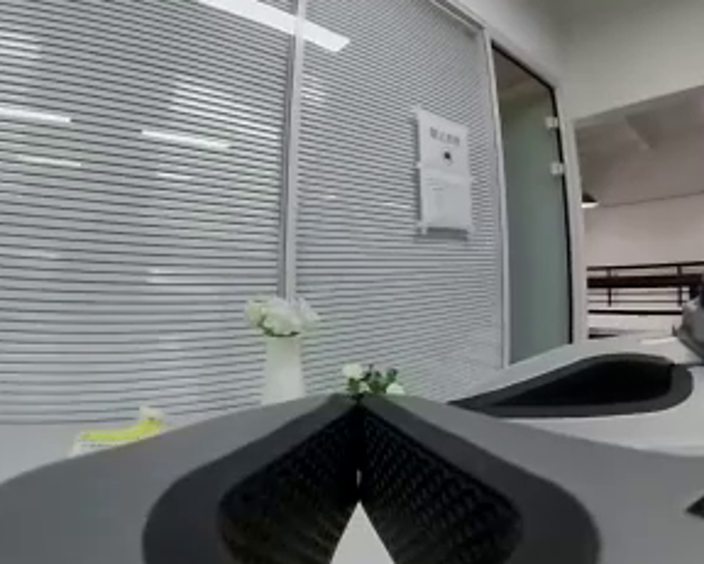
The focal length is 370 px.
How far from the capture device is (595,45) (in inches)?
80.24

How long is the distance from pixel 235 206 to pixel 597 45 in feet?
9.299

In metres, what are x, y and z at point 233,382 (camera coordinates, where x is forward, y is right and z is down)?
(0.974, -0.316, 0.276)

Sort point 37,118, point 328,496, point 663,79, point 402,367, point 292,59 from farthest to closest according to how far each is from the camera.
point 663,79, point 402,367, point 292,59, point 37,118, point 328,496

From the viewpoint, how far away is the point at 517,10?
188.9 cm

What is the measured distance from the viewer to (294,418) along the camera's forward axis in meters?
0.102

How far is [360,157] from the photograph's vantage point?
1.199 meters

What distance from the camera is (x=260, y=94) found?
0.971 m

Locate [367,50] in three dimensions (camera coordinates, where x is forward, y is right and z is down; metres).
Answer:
(1.203, 0.060, -0.875)

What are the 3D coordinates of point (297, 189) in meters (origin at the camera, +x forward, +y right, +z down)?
(1.056, -0.165, -0.274)

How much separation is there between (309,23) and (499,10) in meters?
1.508

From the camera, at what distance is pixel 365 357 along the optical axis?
1.241 m

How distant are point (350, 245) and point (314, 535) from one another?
1110mm

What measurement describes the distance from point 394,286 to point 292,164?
0.568 metres

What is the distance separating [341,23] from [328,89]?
0.303 metres

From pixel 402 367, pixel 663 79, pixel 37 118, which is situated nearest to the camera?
pixel 37 118

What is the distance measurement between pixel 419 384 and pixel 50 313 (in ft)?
3.961

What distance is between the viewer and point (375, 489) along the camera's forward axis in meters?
0.106

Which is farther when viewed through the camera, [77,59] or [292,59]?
[292,59]

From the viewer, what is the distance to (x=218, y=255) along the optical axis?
93.7cm

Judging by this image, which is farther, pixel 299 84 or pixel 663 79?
pixel 663 79

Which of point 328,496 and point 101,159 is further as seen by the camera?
point 101,159

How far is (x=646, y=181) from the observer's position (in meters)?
3.426
